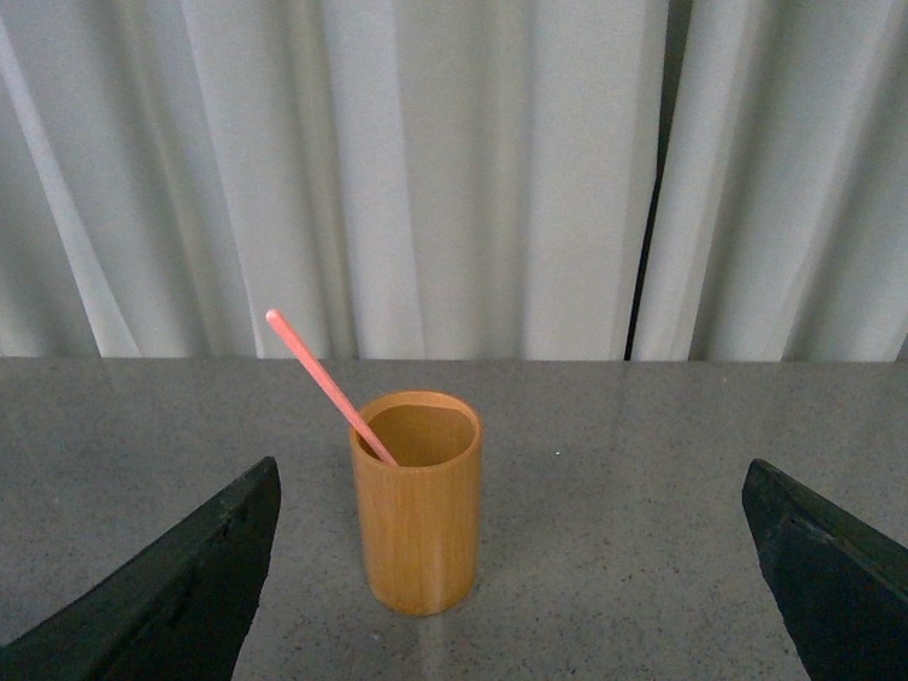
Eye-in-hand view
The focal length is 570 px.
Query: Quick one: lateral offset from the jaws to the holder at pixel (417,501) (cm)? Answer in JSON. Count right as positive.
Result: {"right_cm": -3.0}
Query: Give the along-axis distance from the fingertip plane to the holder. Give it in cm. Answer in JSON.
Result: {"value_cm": 15.9}
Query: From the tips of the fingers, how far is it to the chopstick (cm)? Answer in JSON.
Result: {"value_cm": 23.5}
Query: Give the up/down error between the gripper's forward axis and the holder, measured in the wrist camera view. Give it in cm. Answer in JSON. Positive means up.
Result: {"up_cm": -16.7}
